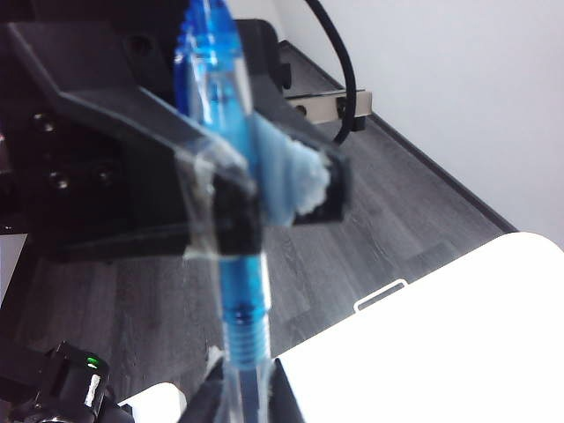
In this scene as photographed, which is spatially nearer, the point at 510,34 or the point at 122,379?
the point at 510,34

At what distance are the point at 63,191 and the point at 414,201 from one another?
1660 millimetres

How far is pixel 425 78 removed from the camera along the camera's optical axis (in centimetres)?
143.1

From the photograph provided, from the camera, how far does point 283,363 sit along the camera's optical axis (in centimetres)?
56.1

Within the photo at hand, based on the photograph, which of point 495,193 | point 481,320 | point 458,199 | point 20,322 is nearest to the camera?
point 481,320

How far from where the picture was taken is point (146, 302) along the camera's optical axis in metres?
1.757

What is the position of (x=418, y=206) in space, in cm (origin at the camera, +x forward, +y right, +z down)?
(163.3, 53.3, -1.5)

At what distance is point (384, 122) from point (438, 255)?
0.855 meters

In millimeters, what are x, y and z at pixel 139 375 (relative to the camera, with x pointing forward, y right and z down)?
(1489, -545, 612)

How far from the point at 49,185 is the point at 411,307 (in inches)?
20.61

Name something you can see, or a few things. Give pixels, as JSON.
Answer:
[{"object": "pen", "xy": [241, 286]}]

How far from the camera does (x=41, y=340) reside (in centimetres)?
181.9

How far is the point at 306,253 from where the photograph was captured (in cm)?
166.8

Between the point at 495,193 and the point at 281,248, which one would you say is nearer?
the point at 495,193

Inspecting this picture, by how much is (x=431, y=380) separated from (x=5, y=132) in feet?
1.643

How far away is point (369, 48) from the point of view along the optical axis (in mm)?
1763

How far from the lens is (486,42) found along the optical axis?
3.429 ft

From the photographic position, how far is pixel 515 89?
40.46 inches
